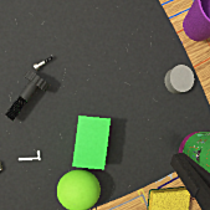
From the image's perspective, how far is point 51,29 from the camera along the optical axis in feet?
1.223

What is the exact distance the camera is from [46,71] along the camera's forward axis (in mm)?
368

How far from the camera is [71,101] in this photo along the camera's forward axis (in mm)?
369

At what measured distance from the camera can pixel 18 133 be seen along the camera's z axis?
357mm

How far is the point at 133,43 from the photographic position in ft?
1.262

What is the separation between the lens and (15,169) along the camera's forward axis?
0.354m

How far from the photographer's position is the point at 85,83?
1.222 ft

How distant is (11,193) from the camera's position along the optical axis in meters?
0.351

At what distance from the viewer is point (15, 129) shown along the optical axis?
35.7 centimetres
